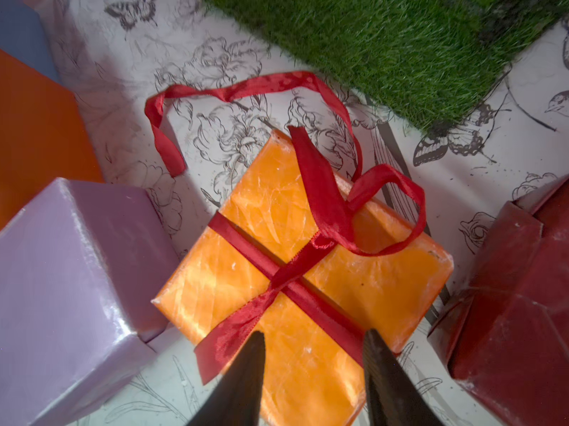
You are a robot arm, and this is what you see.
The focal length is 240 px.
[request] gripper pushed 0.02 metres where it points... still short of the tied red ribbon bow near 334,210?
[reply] Yes.
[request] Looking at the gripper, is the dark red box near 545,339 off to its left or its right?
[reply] right
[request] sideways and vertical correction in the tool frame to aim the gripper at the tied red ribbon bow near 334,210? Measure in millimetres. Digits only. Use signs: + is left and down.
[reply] [-11, -29]
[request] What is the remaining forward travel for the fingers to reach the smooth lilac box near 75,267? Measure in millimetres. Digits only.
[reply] 68
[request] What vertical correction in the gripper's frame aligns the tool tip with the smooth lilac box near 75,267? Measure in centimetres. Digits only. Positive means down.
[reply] 2.0
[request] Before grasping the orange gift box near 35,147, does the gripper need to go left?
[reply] Yes.
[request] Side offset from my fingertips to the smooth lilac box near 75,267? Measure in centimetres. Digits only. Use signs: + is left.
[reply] 16.5
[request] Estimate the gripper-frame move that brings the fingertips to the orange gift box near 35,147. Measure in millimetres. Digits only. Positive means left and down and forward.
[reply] [254, -37, 153]
